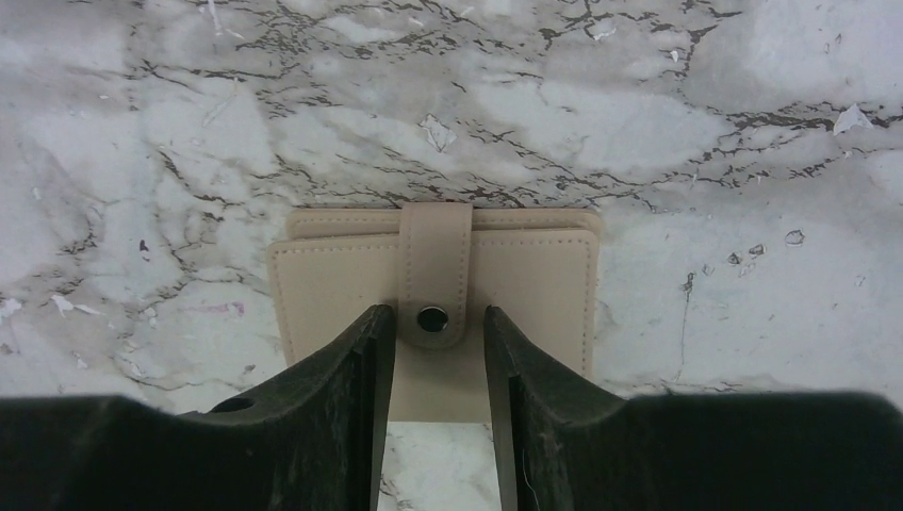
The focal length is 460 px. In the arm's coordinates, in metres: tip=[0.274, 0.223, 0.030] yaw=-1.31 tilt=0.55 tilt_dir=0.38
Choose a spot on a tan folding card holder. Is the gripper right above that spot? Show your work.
Tan folding card holder: pixel (440, 260)
Going straight down, the gripper lands at: (438, 314)
Error right in the image ≈ 0.001 m
Error up in the image ≈ 0.018 m
Image right, in the arm's axes = (cos(yaw), sin(yaw)) = (cos(-1.31), sin(-1.31)) = (0.258, -0.966)
Image up, in the arm's axes = (-sin(yaw), cos(yaw)) = (0.966, 0.258)
Move = error right × image right + error up × image up = 0.001 × (0.258, -0.966) + 0.018 × (0.966, 0.258) = (0.018, 0.004) m
Target = tip + move = (0.274, 0.223) + (0.018, 0.004) = (0.292, 0.227) m
Length of the move = √(0.018² + 0.004²) = 0.018 m
Lined up (within 0.02 m)? 0.018 < 0.02, so yes
